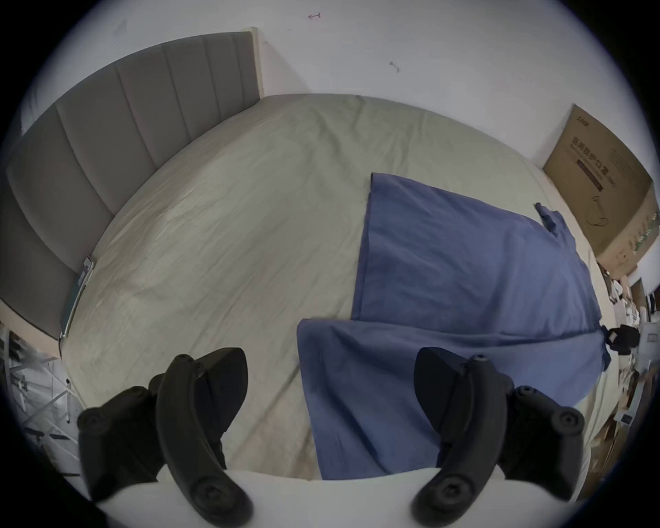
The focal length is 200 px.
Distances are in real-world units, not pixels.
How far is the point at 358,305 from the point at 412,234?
11.1 centimetres

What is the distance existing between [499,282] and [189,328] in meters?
0.358

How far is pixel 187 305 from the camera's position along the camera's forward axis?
0.547ft

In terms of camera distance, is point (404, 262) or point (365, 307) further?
point (404, 262)

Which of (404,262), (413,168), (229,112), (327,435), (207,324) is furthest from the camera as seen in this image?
(229,112)

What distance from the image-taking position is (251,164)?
29.5cm

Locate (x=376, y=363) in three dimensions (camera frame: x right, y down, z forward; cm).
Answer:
(3.8, 8.2, 14.6)

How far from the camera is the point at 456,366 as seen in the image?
64 mm

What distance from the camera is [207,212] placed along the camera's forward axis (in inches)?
9.25

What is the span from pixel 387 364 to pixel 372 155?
1.068 ft

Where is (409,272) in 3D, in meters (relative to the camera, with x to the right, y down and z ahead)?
(0.082, 0.008, 0.192)

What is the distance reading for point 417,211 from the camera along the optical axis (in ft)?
0.783

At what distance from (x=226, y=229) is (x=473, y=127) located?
1032 mm

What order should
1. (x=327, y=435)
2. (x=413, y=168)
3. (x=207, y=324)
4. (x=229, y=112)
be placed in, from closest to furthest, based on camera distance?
(x=327, y=435) → (x=207, y=324) → (x=413, y=168) → (x=229, y=112)

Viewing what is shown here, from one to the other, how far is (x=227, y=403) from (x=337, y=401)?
92mm

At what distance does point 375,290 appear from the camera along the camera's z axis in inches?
7.13

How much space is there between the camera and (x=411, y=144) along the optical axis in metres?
0.352

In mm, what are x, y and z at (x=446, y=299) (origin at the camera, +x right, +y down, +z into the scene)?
(120, 36, 177)

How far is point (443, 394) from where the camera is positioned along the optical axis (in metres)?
0.062

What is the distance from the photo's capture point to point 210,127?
45.6 cm

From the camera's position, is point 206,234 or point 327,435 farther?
point 206,234

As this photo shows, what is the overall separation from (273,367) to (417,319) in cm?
13.5

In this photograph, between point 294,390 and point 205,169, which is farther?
point 205,169
